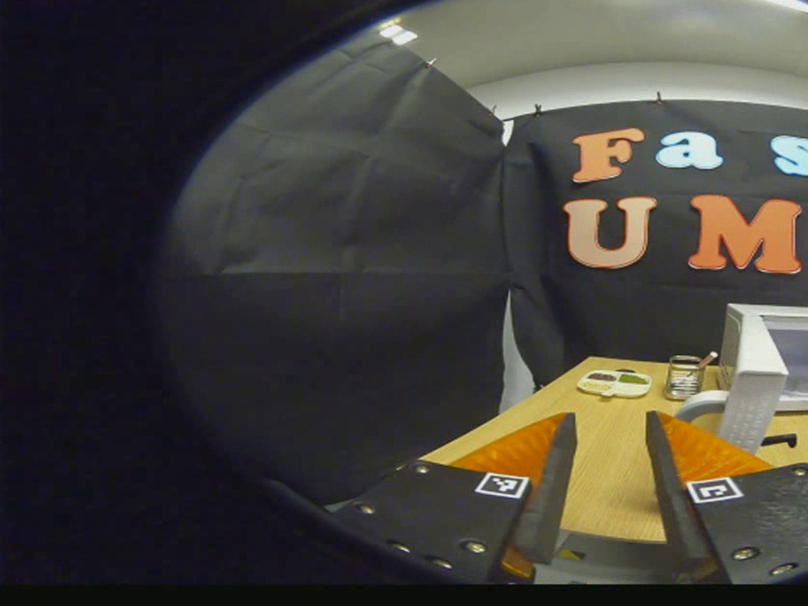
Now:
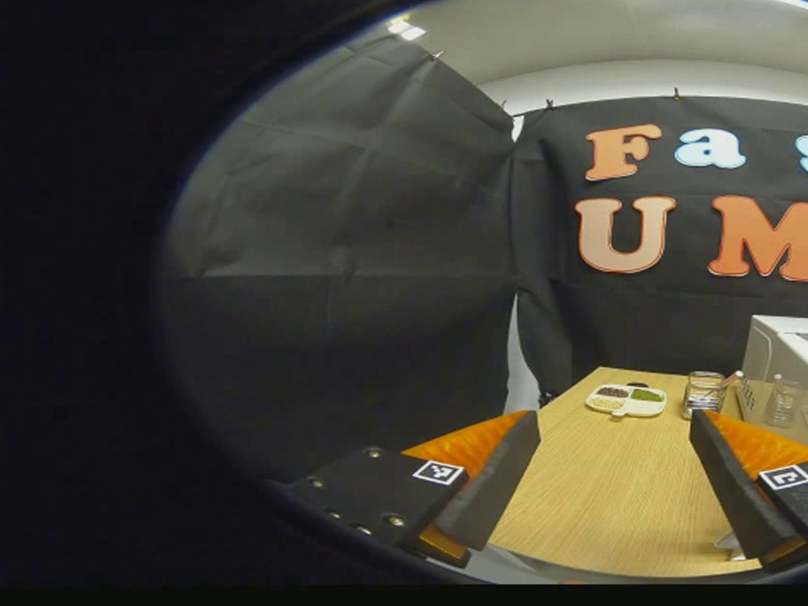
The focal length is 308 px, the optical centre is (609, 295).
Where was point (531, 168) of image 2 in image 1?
[521, 171]
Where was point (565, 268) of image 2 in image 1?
[554, 265]
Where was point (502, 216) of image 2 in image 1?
[495, 217]
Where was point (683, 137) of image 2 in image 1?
[664, 140]
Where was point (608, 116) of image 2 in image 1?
[594, 120]
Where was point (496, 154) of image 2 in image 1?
[488, 158]
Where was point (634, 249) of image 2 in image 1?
[619, 246]
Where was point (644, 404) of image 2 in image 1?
[631, 387]
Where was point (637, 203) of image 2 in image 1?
[621, 203]
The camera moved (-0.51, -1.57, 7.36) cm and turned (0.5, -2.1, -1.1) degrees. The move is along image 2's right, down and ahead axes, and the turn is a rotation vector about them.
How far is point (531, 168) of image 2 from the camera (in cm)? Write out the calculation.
In image 1: (521, 171)
Lens distortion: too large to triangulate
Depth ≈ 108.0 cm
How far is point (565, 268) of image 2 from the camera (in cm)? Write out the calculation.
In image 1: (554, 265)
Lens distortion: small
With the camera's turn undone = (554, 265) rotated by (-0.5, 2.1, 1.1) degrees = (566, 267)
Parallax in x = 566 − 565 = 1 px, too small to triangulate
Depth ≈ 103.3 cm
